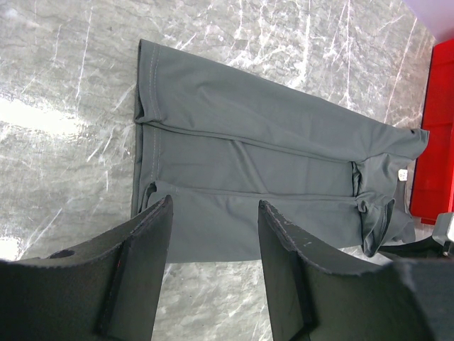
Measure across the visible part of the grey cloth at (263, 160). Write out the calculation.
True size ~ 24.3 cm
Opposite edges: (235, 260), (285, 88)
Apparent size = sqrt((285 - 235)**2 + (260 - 88)**2) = 179 px
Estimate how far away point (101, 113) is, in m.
0.268
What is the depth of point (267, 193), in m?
0.377
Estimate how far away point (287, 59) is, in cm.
39.8
